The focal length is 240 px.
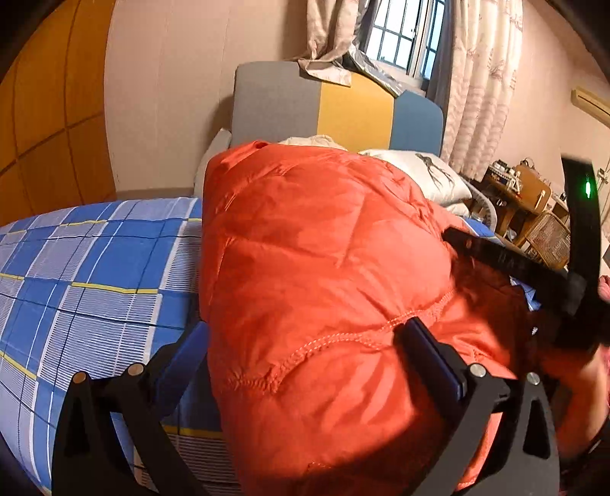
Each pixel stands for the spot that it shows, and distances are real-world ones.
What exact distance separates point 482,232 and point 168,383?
2.547 ft

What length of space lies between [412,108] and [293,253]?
1.302 m

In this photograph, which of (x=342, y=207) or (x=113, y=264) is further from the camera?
(x=113, y=264)

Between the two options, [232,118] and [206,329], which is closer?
[206,329]

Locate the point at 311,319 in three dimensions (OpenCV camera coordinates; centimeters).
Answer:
(0.3, 2.6, 9.3)

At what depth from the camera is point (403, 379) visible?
82 millimetres

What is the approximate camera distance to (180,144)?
1187 millimetres

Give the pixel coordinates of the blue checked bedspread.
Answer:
[88,267]

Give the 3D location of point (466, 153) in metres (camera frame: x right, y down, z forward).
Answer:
(1.136, -0.718, 1.239)

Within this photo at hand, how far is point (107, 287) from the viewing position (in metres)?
0.229

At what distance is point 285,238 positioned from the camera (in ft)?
0.390

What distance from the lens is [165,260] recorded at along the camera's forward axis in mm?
288

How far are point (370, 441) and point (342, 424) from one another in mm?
13

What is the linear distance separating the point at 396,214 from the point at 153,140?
5.189 feet

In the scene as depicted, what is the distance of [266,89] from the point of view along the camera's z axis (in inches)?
32.56

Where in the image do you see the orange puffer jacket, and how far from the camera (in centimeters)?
[324,290], 10.1 centimeters

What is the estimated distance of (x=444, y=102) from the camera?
3.259 ft

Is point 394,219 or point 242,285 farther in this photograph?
point 394,219

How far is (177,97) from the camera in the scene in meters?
0.982
